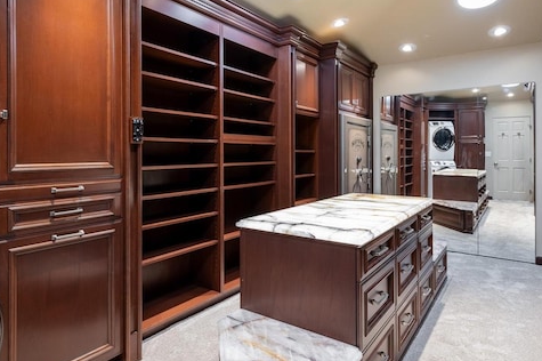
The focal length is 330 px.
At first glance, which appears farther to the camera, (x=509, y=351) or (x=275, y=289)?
(x=509, y=351)

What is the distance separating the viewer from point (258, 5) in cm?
287

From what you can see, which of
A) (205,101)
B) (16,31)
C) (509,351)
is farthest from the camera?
(205,101)

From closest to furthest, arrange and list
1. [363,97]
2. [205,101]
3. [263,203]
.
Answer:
[205,101] → [263,203] → [363,97]

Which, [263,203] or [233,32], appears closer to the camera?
[233,32]

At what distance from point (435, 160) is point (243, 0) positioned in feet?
10.0

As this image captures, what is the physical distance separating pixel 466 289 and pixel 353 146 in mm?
1815

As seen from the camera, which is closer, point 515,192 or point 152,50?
point 152,50

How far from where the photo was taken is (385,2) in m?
3.28

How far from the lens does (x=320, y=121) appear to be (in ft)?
12.5

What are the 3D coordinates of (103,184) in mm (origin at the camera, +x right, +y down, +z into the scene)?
(-888, 18, 1718)

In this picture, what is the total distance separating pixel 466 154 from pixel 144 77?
372 cm

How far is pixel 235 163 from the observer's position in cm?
282

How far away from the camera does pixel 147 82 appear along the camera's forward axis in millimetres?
2367

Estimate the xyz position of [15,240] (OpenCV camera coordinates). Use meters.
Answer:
(-1.12, 0.26, 1.43)

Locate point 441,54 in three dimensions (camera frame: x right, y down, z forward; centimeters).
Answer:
(208, -155, 401)

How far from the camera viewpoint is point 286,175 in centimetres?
320

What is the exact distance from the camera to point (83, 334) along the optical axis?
1702mm

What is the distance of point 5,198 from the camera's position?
1387 millimetres

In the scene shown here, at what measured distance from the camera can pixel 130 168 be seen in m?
1.82

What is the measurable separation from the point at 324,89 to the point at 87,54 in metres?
2.65

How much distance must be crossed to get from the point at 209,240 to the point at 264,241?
1181 mm

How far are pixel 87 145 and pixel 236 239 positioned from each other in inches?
73.6
